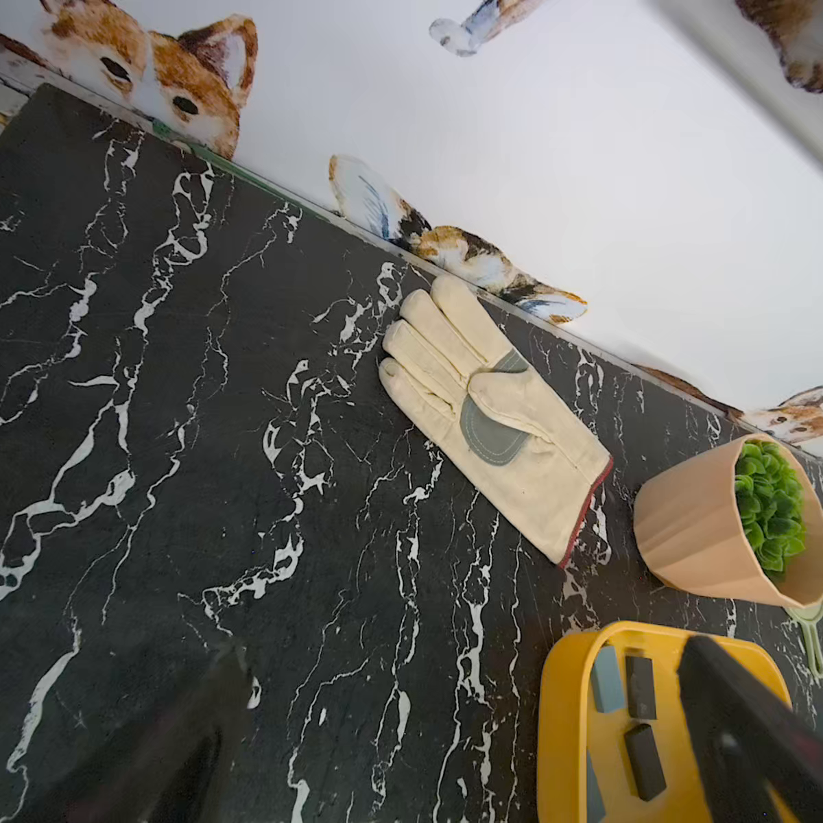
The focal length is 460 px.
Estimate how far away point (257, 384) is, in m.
0.331
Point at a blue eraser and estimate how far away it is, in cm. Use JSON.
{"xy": [608, 690], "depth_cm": 38.1}
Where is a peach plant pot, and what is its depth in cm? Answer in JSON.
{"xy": [695, 546], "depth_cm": 39.3}
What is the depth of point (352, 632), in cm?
31.0
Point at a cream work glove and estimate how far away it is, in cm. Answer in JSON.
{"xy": [462, 384], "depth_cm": 40.7}
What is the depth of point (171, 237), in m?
0.334
